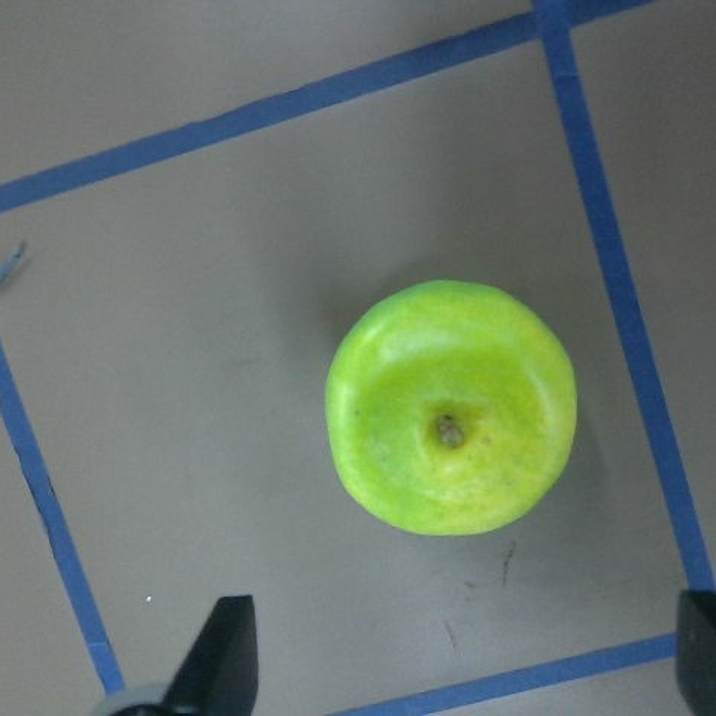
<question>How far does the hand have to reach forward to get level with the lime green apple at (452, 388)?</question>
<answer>42 mm.</answer>
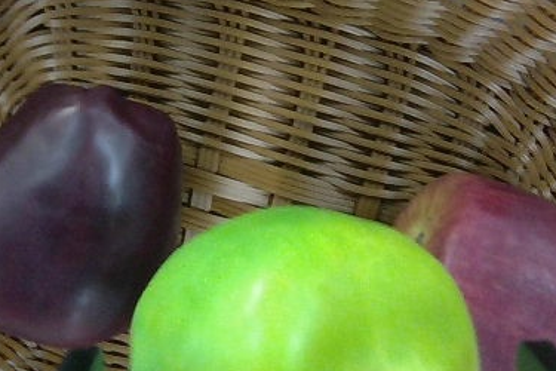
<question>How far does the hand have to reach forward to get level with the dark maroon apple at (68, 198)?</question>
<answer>64 mm.</answer>
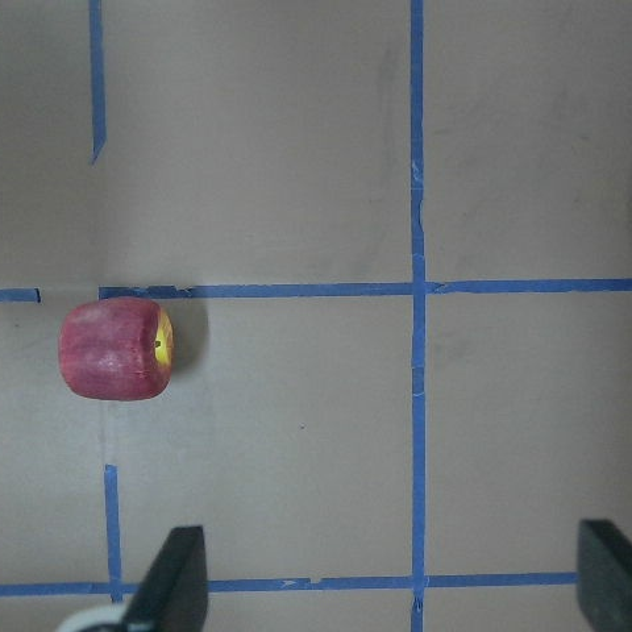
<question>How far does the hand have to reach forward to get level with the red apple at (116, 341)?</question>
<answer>254 mm.</answer>
